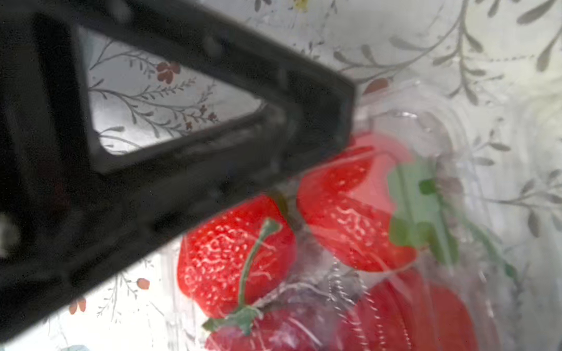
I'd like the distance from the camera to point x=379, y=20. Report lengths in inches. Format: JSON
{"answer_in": 5.6}
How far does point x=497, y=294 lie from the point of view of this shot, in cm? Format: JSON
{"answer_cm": 11.3}
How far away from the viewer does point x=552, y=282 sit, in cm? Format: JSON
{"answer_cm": 11.0}
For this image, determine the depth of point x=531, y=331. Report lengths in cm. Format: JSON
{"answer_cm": 10.9}
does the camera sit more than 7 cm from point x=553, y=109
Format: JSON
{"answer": true}
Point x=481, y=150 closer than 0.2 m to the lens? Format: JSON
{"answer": true}
